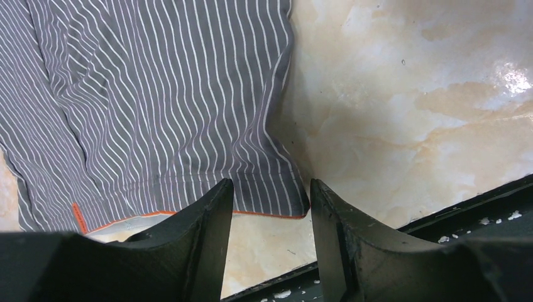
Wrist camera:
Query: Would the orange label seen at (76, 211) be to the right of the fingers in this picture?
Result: no
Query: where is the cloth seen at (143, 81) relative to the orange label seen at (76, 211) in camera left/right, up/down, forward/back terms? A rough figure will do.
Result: right by 97mm, then up by 105mm, then back by 70mm
